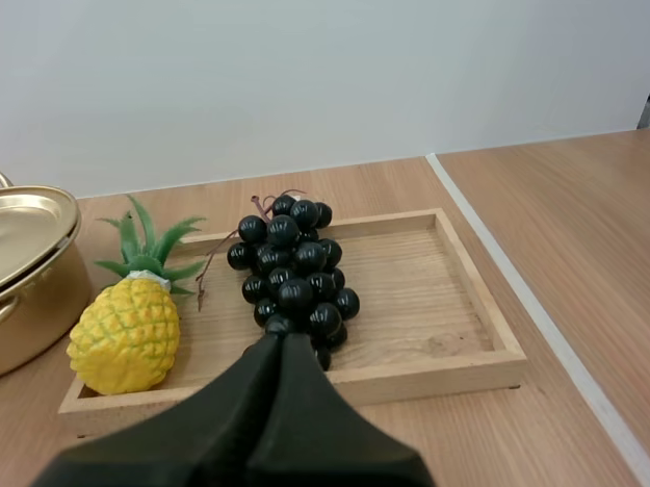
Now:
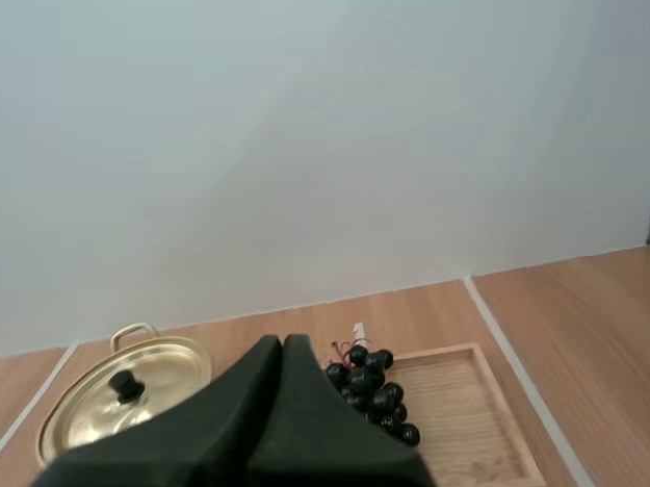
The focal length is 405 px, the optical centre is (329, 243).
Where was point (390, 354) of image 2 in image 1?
[328, 209]
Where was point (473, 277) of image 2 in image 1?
[438, 155]
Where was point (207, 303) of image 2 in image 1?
[102, 168]
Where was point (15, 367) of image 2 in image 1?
out of view
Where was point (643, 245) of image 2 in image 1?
[633, 129]
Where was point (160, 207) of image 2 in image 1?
[16, 7]
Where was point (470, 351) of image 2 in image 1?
[432, 217]
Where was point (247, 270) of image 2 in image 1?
[153, 122]
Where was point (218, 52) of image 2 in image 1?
out of view
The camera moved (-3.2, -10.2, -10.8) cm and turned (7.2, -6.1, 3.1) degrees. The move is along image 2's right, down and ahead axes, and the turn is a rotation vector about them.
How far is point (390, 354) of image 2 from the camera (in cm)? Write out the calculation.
In image 1: (328, 209)
Lens distortion: small
With the camera's turn undone = (328, 209) rotated by (-7.2, 6.1, -3.1) degrees = (371, 259)
Parallax in y = 259 - 354 = -95 px
Pixels from centre = 259 - 243 = 16 px
Depth = (focal length · move down - pixels from centre · move ahead) / parallax = (405 · (-10.2) - 16 · (-10.8)) / (-95) = (-4131 - (-172.8)) / (-95) = -3958.2 / (-95) = 41.7 cm
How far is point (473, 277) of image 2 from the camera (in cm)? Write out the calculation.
In image 1: (438, 155)
Lens distortion: small
With the camera's turn undone = (438, 155) rotated by (-7.2, 6.1, -3.1) degrees = (479, 198)
Parallax in y = 198 - 277 = -79 px
Pixels from centre = 198 - 243 = -45 px
Depth = (focal length · move down - pixels from centre · move ahead) / parallax = (405 · (-10.2) - (-45) · (-10.8)) / (-79) = (-4131 - 486) / (-79) = -4617 / (-79) = 58.4 cm
